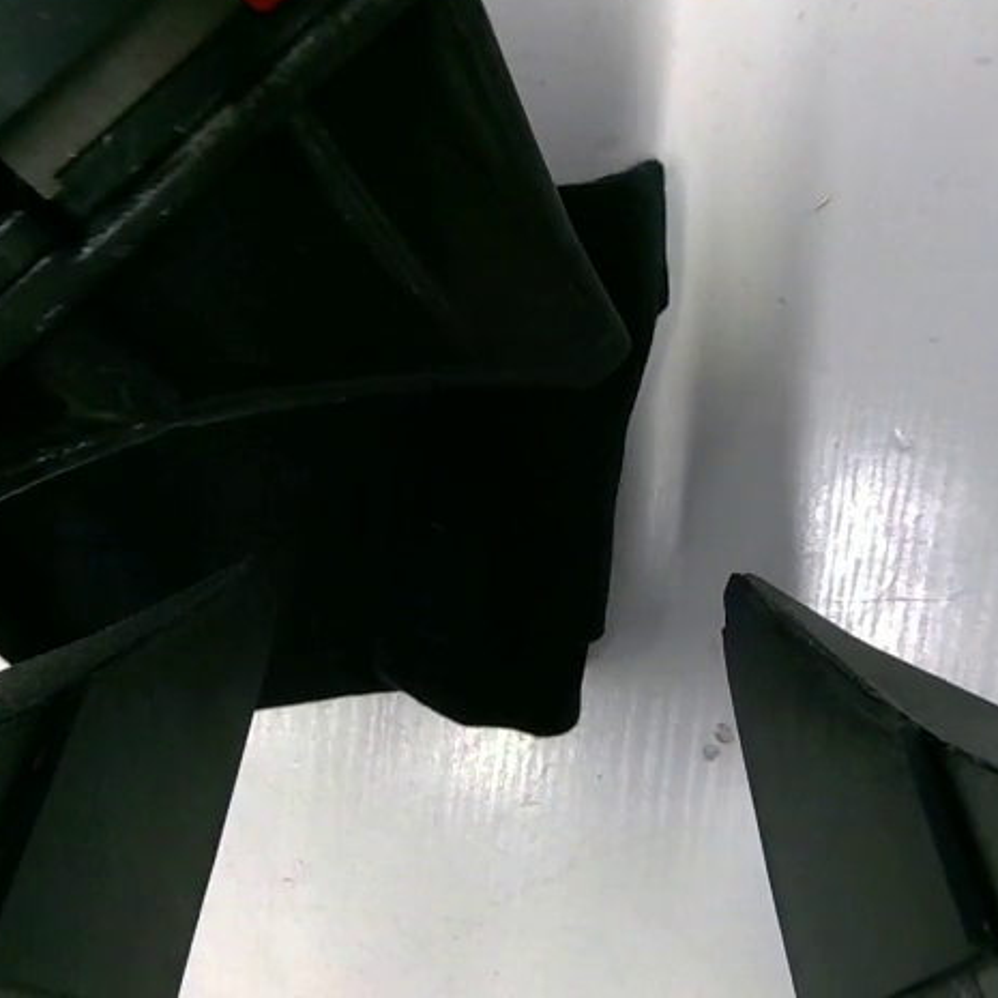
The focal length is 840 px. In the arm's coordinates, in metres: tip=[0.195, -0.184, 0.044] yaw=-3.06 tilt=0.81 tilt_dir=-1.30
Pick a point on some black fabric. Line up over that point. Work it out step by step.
Black fabric: pixel (428, 526)
Spot straight below the gripper: (532, 558)
Gap right in the image ≈ -0.024 m
Gap up in the image ≈ 0.006 m
Image right, in the arm's axes = (cos(yaw), sin(yaw)) = (cos(-3.06), sin(-3.06)) = (-0.997, -0.082)
Image up, in the arm's axes = (-sin(yaw), cos(yaw)) = (0.082, -0.997)
Move = gap right * image right + gap up * image up = -0.024 * (-0.997, -0.082) + 0.006 * (0.082, -0.997) = (0.024, -0.004) m
Target = tip + move = (0.195, -0.184) + (0.024, -0.004) = (0.219, -0.188) m
Distance to move = sqrt(0.024^2 + (-0.004)^2) = 0.024 m
Lined up before the move (within 0.02 m)? 0.024 >= 0.02, so no
